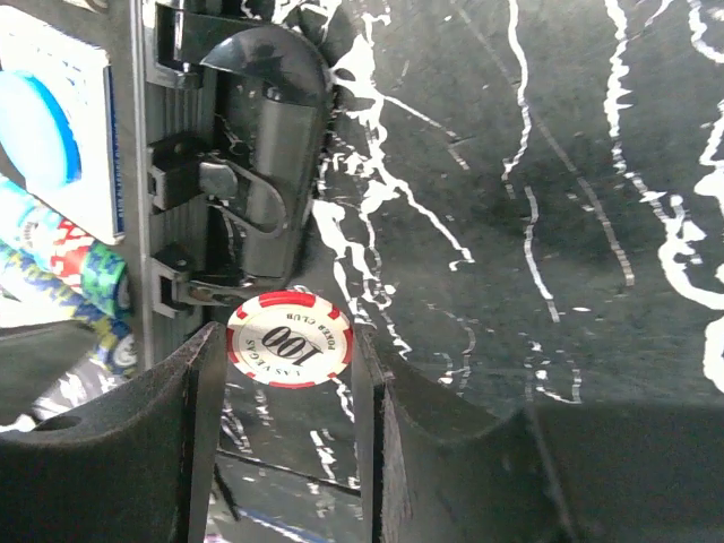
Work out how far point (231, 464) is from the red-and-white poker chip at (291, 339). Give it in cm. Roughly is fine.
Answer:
30 centimeters
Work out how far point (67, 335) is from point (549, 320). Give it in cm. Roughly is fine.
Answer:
19 centimeters
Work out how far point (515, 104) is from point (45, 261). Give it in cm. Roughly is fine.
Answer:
24 centimeters
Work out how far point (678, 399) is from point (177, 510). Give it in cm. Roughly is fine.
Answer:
18 centimeters
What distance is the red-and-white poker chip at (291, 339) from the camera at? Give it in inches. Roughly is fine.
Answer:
6 inches
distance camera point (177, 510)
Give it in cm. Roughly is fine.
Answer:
8 centimeters
